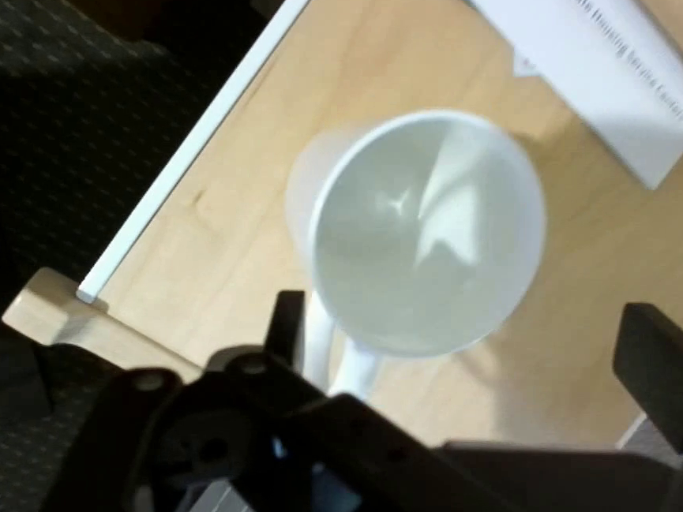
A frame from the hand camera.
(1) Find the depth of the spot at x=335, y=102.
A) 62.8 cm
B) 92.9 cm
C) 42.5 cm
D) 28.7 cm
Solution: D)
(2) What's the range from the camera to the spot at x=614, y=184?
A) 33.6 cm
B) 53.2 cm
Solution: A)
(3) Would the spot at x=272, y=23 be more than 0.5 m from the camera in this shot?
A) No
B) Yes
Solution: A)
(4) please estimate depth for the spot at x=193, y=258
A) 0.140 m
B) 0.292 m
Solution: B)
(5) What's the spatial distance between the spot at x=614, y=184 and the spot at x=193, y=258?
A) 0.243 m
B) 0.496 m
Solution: A)
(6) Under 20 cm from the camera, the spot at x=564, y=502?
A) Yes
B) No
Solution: A)
